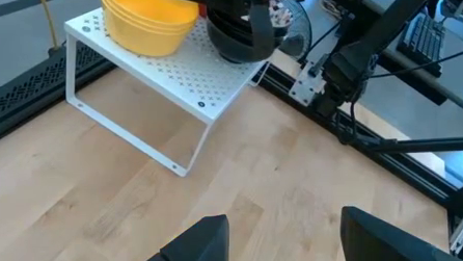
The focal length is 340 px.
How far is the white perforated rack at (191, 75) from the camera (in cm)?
42.0
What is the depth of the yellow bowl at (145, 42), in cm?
39.8
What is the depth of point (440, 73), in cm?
104.0
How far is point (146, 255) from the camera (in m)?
0.417
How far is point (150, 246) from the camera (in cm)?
42.5
